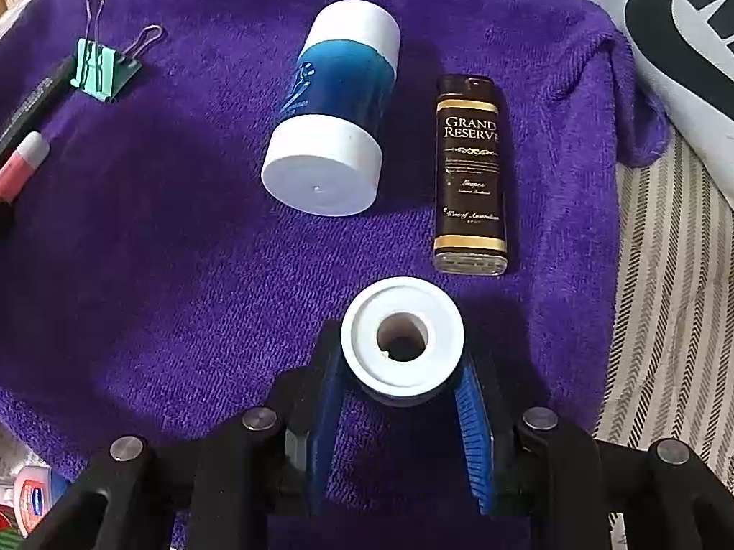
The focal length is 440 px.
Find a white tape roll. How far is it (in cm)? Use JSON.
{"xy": [400, 325], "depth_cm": 10.7}
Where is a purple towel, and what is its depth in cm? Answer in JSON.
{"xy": [145, 299], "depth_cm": 13.3}
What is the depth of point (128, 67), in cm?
17.7
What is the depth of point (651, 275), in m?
0.141
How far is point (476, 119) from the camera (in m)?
0.154
